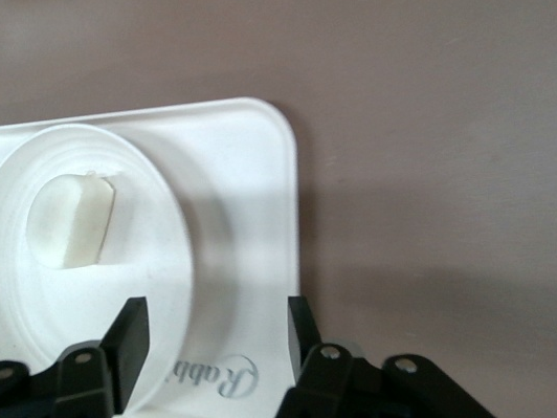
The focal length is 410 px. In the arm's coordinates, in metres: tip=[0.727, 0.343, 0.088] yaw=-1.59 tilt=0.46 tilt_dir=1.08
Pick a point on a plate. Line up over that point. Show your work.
Plate: at (35, 310)
Spot straight below the gripper: (282, 279)
Offset right in the image ≈ -0.203 m
Offset up in the image ≈ -0.036 m
Image right, in the arm's axes = (cos(yaw), sin(yaw)) = (cos(-1.59), sin(-1.59)) = (-0.019, -1.000)
Image up, in the arm's axes = (-sin(yaw), cos(yaw)) = (1.000, -0.019)
Move = offset right * image right + offset up * image up = -0.203 * (-0.019, -1.000) + (-0.036) * (1.000, -0.019) = (-0.032, 0.204) m
New position = tip + move = (0.727, 0.343) + (-0.032, 0.204) = (0.695, 0.547) m
Distance to move = sqrt((-0.032)^2 + 0.204^2) = 0.206 m
Lined up before moving (within 0.02 m)? 0.206 >= 0.02, so no
